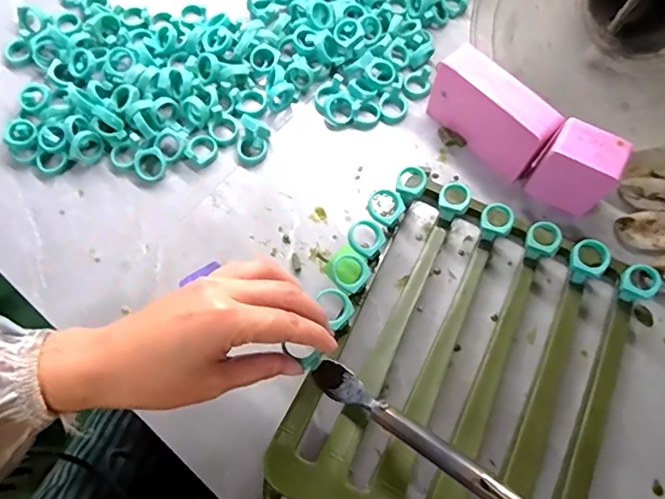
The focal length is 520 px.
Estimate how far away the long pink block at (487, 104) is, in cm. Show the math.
Edges: (436, 69), (540, 153)
Real size ≈ 11.6 cm
Apparent size = sqrt((540 - 436)^2 + (153 - 69)^2) = 134 px
Depth = focal length * real size / apparent size = 520 * 11.6 / 134 = 45.0 cm
